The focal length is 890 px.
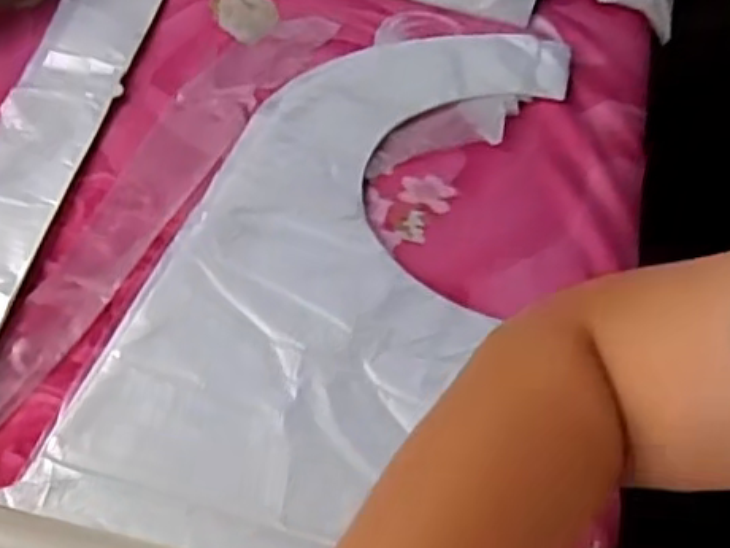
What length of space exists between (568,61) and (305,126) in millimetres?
189

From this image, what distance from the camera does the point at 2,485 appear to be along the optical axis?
38.6cm

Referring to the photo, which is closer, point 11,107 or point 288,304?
point 288,304

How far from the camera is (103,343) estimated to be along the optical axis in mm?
444

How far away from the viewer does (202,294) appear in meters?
0.46

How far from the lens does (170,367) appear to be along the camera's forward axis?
0.43m

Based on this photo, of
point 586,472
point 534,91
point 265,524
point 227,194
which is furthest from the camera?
point 534,91

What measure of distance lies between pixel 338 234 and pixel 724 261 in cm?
23.0

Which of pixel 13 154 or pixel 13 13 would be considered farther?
pixel 13 13

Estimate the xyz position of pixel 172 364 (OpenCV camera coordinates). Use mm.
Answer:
(-95, 45, 431)

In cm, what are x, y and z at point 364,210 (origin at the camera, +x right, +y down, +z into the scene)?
(-0.2, -3.5, 51.6)

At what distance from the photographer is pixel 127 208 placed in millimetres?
506

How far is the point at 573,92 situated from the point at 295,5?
0.656ft

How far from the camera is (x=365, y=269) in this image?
0.49 m

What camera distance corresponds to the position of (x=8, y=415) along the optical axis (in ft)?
1.34

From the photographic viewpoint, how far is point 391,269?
1.603ft

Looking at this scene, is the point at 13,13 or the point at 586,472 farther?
the point at 13,13

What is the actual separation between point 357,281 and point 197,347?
94 millimetres

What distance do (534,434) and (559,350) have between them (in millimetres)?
36

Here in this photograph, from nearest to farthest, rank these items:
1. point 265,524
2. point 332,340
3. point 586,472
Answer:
point 586,472, point 265,524, point 332,340

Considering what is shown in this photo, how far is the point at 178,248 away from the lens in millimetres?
483

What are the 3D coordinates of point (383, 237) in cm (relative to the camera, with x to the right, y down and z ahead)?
(0.9, -2.0, 51.1)

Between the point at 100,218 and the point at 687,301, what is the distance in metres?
0.32
